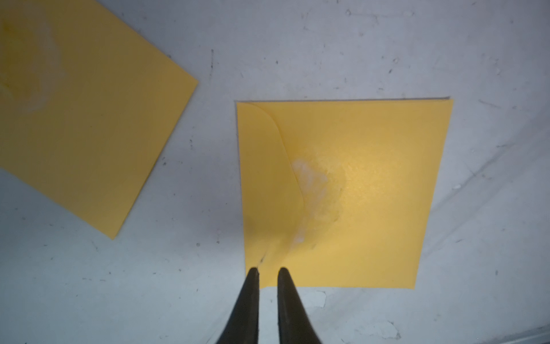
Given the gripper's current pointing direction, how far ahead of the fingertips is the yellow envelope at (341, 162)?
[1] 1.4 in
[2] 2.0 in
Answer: [1]
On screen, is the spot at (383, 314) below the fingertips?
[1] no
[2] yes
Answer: [2]
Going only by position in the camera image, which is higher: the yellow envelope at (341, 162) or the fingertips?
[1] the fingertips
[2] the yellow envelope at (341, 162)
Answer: [2]
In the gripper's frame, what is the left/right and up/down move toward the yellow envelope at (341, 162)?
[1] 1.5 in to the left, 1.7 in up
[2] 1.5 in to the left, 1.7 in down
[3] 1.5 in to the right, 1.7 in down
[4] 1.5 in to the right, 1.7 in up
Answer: [4]
